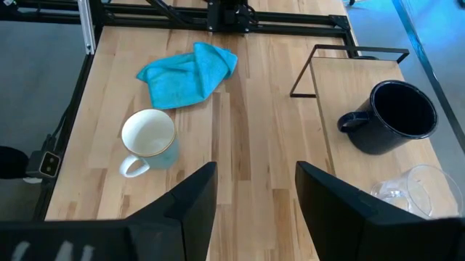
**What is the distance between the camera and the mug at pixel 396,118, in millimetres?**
397

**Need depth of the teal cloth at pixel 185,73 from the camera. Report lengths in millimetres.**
608

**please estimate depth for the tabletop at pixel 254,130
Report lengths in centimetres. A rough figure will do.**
58

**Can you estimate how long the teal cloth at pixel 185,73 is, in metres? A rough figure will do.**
0.25

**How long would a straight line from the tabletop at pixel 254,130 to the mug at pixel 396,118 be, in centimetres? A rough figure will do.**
29

